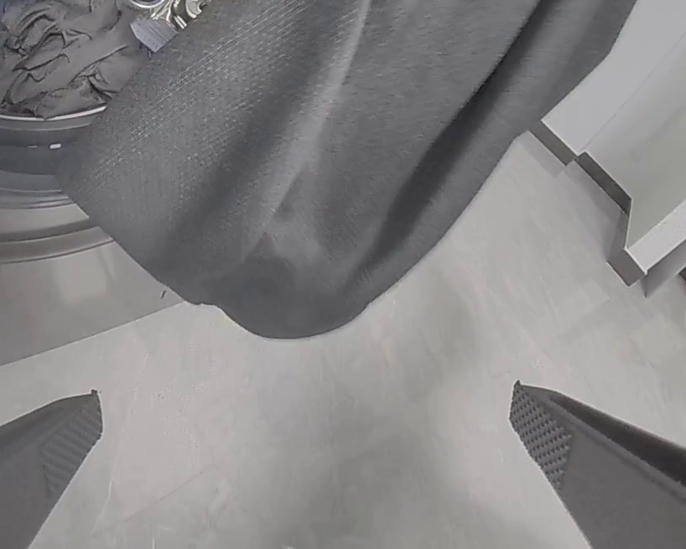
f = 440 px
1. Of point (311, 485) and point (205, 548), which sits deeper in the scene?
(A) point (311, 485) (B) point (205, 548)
(A)
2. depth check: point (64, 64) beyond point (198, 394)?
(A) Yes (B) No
(B)
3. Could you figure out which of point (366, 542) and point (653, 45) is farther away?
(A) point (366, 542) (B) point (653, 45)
(B)
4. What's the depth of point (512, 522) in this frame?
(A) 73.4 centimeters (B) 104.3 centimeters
(A)
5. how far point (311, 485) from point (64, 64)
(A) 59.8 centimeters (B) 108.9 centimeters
(A)
